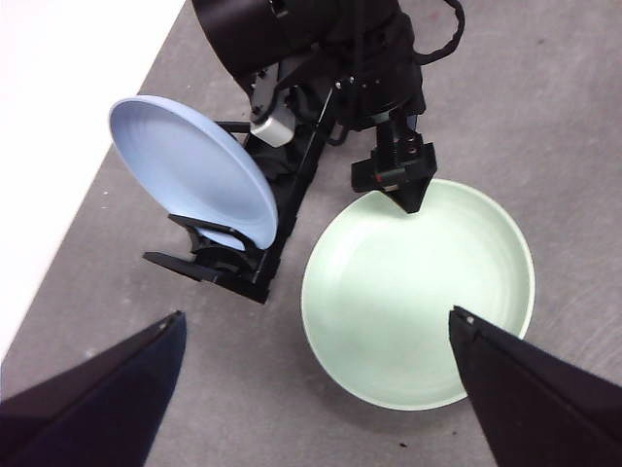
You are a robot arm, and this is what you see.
Which border of the frame, right or left, lies furthest from the pale green plate at (418, 293)?
Left

In an unaltered print of this photo, which half, left or right, should you tell a friend to check for the part of the pale green plate at (418, 293)?
Right

Turned upside down by a half turn, would the image show the blue plate at (186, 170) in its left half?
No

